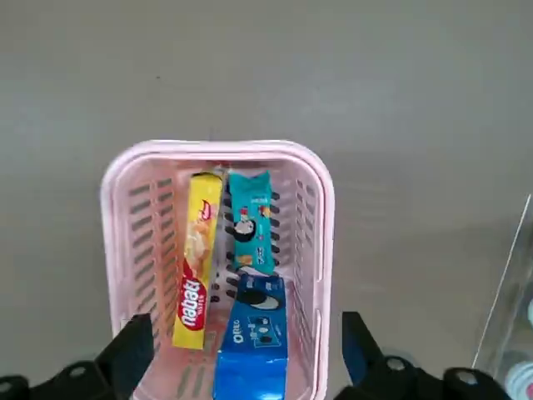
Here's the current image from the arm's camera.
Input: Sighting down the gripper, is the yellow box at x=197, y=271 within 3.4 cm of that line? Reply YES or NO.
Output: NO
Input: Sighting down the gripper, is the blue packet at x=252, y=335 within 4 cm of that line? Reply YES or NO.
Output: NO
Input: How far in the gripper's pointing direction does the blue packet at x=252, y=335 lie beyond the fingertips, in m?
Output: about 0.137 m
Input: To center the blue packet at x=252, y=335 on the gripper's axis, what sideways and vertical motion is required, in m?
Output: left 0.006 m / down 0.088 m
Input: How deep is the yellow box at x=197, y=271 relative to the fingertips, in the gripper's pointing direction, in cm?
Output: about 18.3 cm
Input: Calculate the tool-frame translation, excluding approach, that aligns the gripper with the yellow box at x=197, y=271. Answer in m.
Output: left 0.066 m / down 0.041 m
